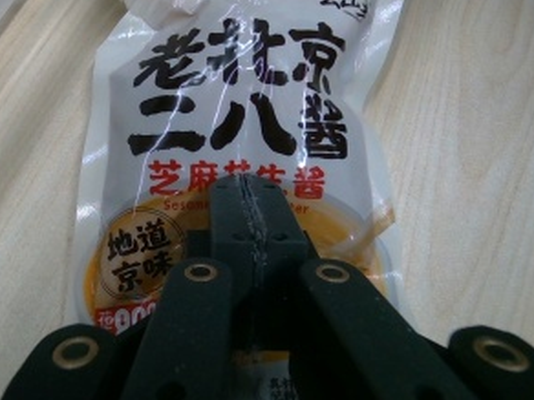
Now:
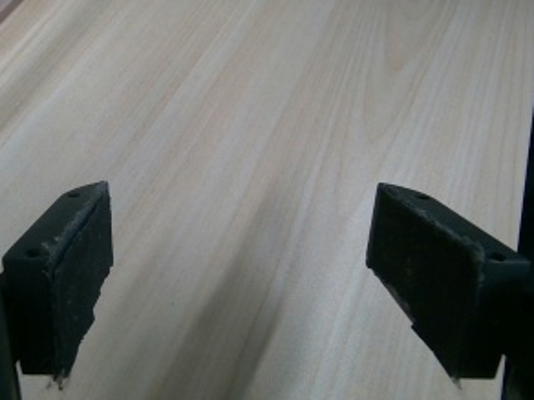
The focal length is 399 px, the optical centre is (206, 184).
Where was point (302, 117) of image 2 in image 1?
hidden
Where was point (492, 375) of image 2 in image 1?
on the gripper
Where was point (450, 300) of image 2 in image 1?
on the gripper
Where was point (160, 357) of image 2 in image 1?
out of view
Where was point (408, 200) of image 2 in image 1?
on the gripper
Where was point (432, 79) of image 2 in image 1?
[532, 189]
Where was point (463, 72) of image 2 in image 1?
out of view
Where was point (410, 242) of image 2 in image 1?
on the gripper
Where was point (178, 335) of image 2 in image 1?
out of view
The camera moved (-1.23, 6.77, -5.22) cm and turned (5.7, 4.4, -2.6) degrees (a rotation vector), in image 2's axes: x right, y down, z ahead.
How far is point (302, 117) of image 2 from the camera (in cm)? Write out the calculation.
In image 1: hidden, so can't triangulate
Estimated depth ≈ 16.3 cm
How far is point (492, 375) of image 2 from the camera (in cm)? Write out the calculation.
In image 1: it moves with the camera, so can't triangulate
Estimated depth ≈ 7.0 cm
